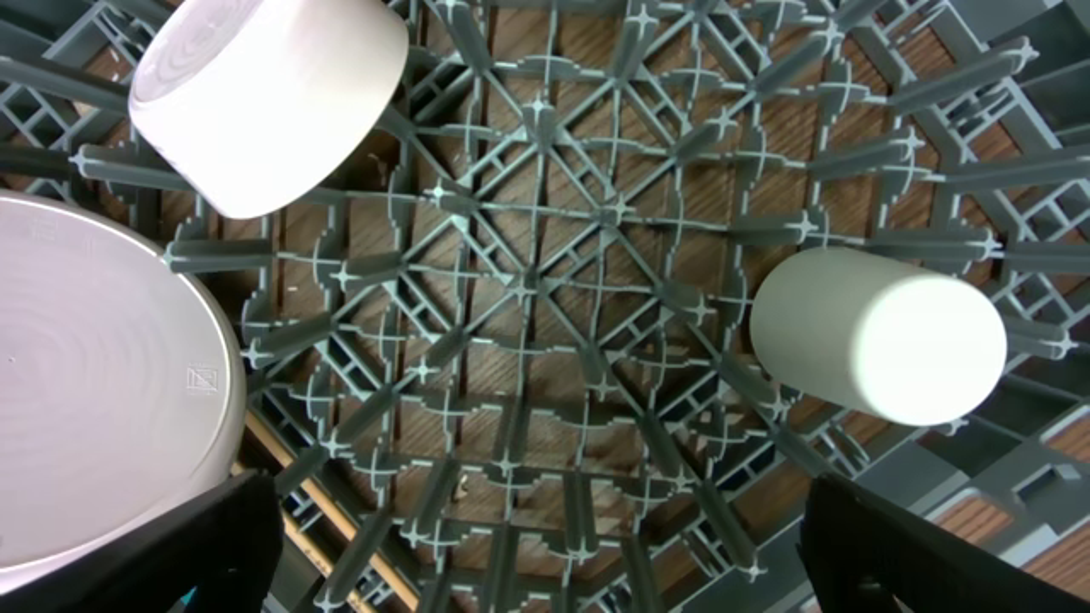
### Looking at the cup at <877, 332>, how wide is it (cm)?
about 6.2 cm

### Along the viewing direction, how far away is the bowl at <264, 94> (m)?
about 0.195 m

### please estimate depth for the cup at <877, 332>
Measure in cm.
about 20.6 cm

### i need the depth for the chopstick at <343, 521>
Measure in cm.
about 30.8 cm

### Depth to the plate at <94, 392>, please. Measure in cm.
about 22.2 cm

